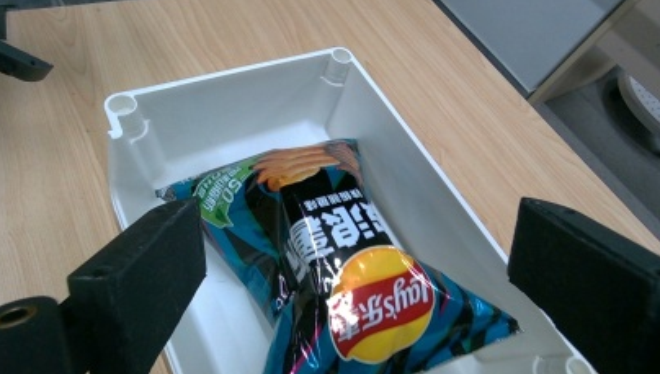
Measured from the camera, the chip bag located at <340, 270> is seventeen centimetres away.
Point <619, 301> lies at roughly seven centimetres from the camera.
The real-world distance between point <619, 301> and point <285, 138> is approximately twenty-nine centimetres.
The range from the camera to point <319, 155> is twenty-two centimetres.
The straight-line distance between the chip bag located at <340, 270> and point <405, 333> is five centimetres.
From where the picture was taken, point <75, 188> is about twenty-seven centimetres away.
